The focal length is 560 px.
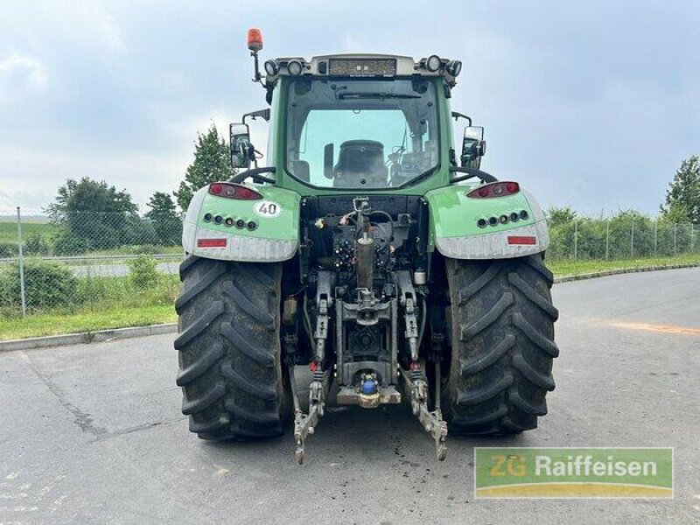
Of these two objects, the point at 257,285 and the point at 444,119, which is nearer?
the point at 257,285

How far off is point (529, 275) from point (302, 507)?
188 centimetres

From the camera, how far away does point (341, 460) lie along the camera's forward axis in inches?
136

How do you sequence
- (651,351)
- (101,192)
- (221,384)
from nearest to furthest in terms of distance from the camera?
1. (221,384)
2. (651,351)
3. (101,192)

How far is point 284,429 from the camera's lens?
12.7 feet

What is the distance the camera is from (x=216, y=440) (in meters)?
3.69

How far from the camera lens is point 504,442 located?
12.0ft

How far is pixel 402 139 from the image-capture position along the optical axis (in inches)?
162

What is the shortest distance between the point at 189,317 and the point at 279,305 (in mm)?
547

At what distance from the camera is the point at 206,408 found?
335 centimetres

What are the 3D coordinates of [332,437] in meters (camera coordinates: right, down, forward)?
(-0.12, 1.20, 3.80)

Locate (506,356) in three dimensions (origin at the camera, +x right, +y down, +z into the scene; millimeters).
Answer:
(920, 554, 3277)

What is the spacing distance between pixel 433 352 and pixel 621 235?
25.4 m

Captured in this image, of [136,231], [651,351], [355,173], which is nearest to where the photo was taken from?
[355,173]

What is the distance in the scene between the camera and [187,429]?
4086 mm

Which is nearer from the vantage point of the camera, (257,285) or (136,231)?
(257,285)

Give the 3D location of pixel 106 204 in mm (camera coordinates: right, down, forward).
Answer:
(-16096, -3843, 36750)

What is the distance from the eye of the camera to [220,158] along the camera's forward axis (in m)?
37.0

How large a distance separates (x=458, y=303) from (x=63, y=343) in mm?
6136

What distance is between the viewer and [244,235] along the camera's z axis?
3.26 meters

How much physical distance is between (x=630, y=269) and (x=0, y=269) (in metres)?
20.0

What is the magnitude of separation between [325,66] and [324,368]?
208 cm

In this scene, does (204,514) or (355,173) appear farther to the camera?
(355,173)
